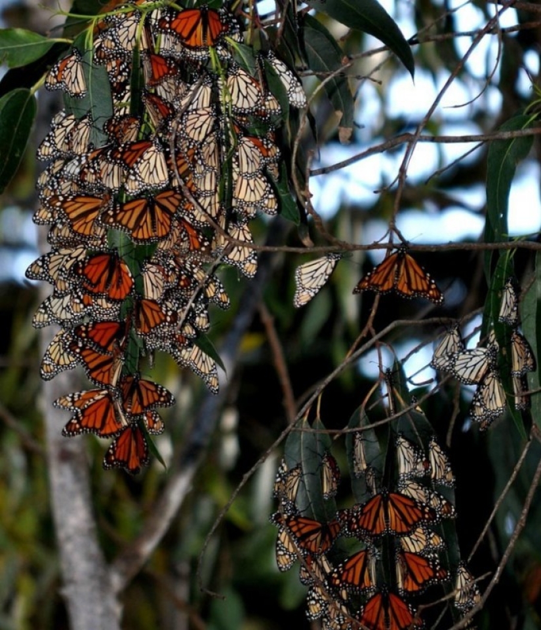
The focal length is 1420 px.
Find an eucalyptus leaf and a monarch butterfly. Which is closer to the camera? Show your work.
Eucalyptus leaf: at (325, 67), depth ≈ 157.0 cm
Monarch butterfly: at (386, 515), depth ≈ 140.2 cm
Compare the depths: 140.2 < 157.0
Closer: monarch butterfly
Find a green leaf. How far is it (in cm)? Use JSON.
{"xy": [503, 182], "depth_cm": 154.8}
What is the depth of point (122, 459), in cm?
142.8
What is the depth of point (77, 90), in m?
1.418
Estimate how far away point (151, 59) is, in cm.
135.3
